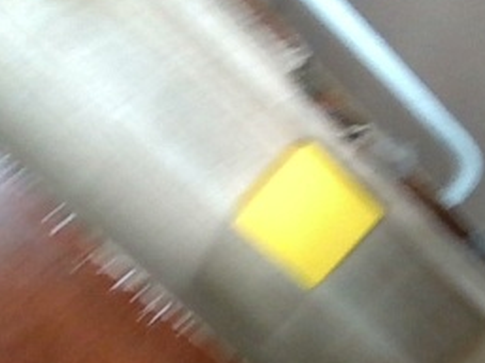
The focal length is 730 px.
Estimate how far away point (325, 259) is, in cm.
33.6
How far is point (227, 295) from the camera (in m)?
0.38
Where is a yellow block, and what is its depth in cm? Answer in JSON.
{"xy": [308, 208], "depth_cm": 33.1}
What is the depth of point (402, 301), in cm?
39.3
